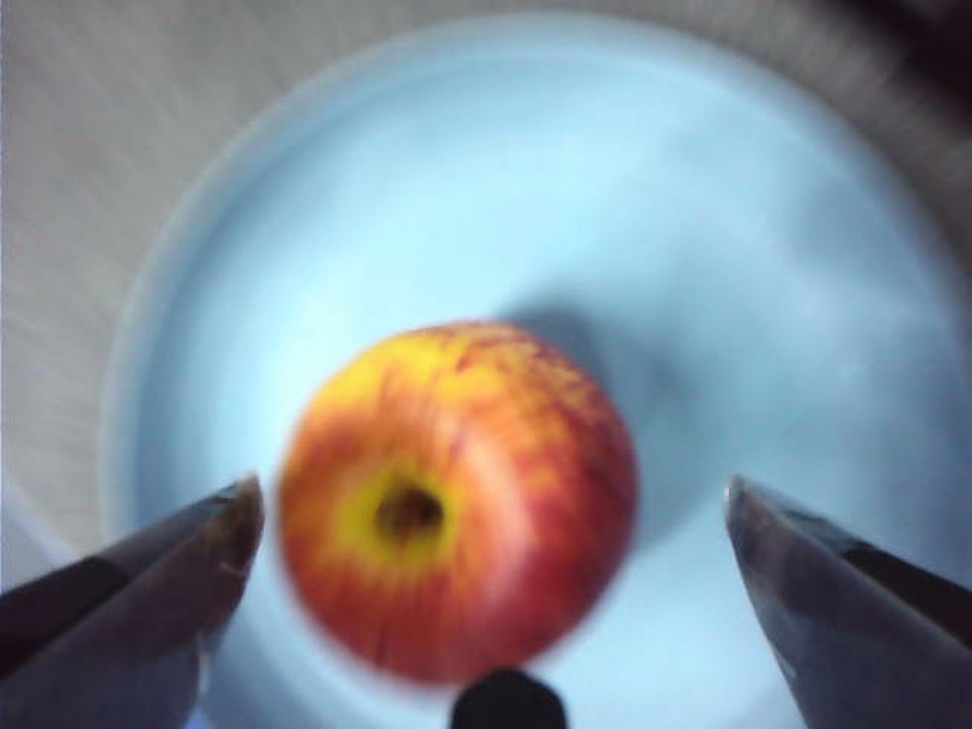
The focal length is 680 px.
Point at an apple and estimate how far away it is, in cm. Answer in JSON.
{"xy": [457, 492], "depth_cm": 10.7}
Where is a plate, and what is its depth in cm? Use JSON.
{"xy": [602, 183], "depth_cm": 16.6}
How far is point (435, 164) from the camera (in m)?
0.172
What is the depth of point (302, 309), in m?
0.183
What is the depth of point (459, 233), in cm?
17.7
